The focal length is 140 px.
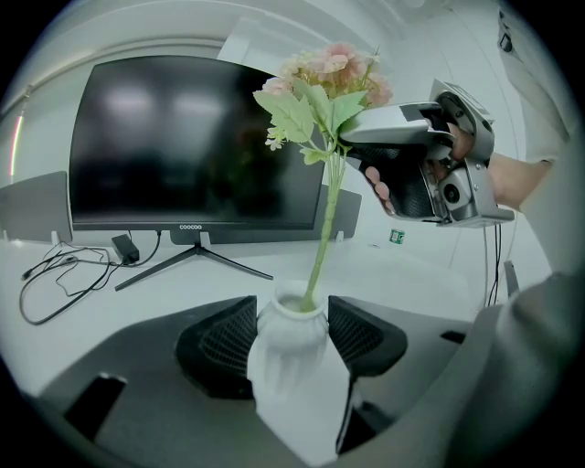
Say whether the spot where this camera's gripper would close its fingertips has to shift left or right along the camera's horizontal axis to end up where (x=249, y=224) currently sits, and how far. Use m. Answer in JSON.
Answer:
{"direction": "left", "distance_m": 0.104}

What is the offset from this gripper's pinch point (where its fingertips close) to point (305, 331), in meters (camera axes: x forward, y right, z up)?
(-0.036, 0.000, -0.008)

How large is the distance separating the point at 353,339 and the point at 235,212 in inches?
11.14

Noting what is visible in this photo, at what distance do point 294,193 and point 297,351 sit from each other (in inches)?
12.09

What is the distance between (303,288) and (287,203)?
10.10 inches

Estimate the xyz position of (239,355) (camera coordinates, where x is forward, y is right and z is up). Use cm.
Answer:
(6.5, -3.3, -7.6)

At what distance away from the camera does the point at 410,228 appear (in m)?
0.585

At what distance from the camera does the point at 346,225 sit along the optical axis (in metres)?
0.669

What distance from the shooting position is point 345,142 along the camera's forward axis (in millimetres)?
102

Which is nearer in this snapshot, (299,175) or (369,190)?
(299,175)

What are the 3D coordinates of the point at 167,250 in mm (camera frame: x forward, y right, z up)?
(308, -351, -52)

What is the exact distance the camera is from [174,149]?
178 millimetres

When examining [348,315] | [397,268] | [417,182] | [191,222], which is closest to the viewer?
[348,315]

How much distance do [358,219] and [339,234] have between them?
0.680 feet

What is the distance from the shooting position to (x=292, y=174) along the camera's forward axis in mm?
307

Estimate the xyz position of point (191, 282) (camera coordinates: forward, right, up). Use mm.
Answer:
(231, -202, -101)

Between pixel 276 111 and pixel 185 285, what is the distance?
311 millimetres

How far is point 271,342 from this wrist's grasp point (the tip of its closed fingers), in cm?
4.4

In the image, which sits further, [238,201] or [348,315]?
[238,201]

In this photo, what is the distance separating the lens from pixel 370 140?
0.093 meters

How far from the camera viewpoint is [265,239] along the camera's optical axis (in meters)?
0.481

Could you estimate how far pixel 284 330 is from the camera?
0.245 ft

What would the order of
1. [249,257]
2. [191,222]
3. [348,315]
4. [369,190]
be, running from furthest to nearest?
[369,190] > [249,257] > [191,222] > [348,315]

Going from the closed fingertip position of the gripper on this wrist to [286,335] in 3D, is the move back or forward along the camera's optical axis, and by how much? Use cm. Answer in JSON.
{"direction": "back", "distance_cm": 3.6}

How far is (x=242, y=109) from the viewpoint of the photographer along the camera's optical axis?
0.206 meters

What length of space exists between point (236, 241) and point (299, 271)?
229 millimetres

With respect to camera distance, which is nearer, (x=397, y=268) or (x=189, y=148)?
(x=189, y=148)
